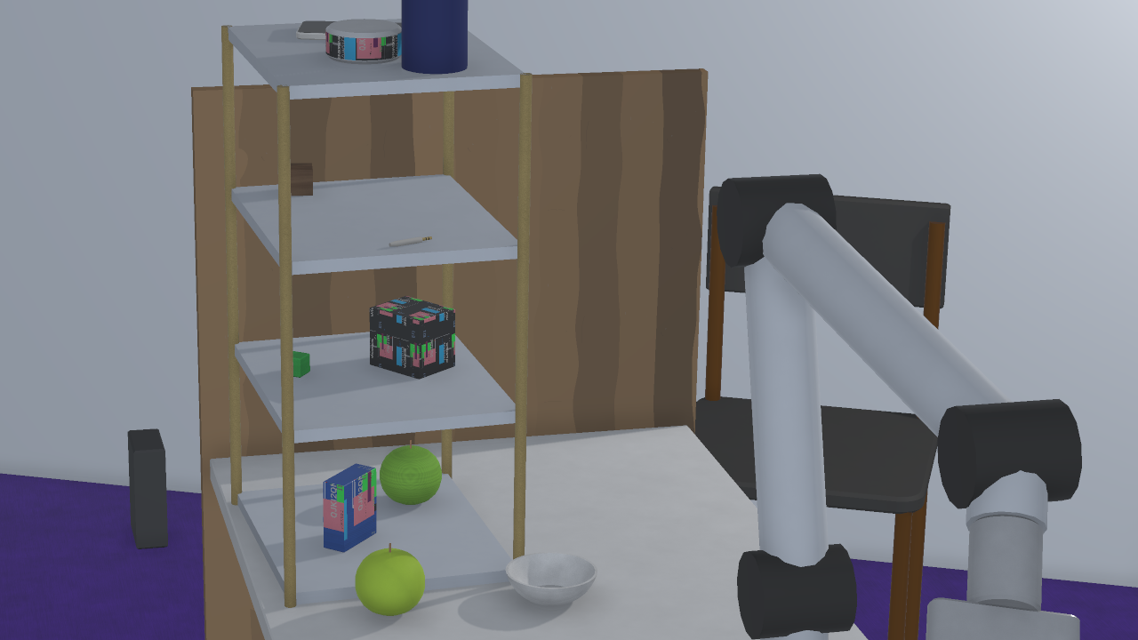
[INFO] measured depth of the box at (x=412, y=337): 3.09 m
[INFO] Euclidean the cube at (x=301, y=179)–the box at (x=412, y=337): 0.23 m
[INFO] camera range to the surface at (x=911, y=309): 2.51 m
